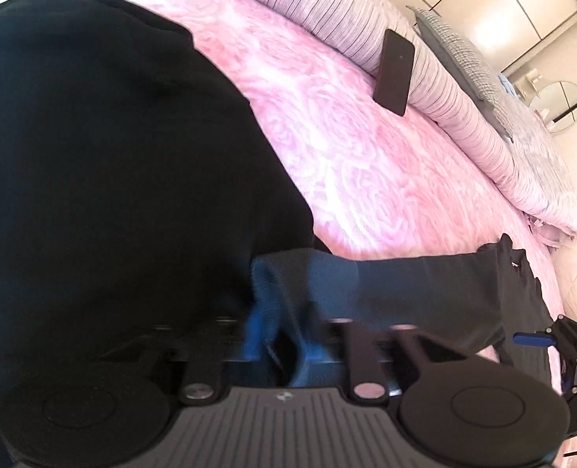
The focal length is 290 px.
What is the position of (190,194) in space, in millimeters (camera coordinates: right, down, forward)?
(-62, -25, 177)

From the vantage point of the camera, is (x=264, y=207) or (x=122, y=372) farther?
(x=264, y=207)

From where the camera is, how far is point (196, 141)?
191mm

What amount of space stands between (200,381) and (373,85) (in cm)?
52.9

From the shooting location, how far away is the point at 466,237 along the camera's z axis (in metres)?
0.418

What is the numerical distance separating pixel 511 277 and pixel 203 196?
61.4 cm

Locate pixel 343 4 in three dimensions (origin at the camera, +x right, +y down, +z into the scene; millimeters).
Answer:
(93, -395, 383)

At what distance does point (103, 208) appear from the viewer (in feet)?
0.465

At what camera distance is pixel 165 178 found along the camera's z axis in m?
0.172

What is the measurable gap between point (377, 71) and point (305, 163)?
0.330 meters

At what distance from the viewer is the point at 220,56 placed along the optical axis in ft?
0.953

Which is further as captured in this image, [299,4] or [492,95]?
[492,95]

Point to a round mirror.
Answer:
(556, 107)

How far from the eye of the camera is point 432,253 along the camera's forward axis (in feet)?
1.096

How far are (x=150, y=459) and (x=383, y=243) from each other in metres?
0.281

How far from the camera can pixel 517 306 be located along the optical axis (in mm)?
455

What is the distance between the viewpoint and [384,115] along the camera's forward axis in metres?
0.430

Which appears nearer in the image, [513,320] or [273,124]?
[273,124]
